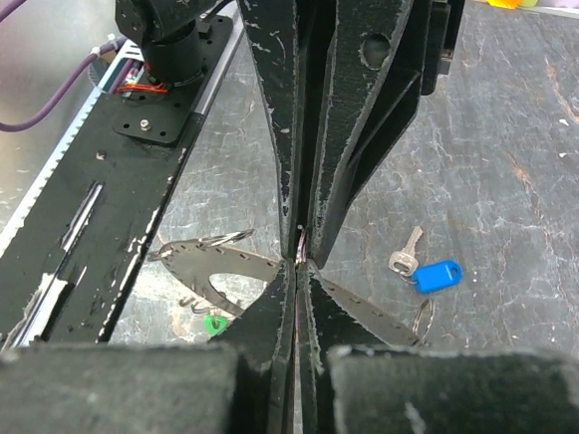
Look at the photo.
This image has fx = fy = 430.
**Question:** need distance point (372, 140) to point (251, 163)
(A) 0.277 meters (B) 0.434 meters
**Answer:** (A)

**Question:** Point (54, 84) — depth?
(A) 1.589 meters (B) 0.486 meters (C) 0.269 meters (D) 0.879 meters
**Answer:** (B)

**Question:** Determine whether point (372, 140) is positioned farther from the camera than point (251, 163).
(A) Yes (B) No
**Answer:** (B)

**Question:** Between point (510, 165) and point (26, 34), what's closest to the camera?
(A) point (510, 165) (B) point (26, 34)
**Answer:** (A)

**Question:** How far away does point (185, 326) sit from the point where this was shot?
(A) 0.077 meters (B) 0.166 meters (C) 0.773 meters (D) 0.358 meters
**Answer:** (D)

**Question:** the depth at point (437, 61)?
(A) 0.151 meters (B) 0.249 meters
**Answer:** (A)

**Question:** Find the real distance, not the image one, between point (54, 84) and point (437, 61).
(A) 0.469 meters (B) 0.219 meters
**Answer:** (A)

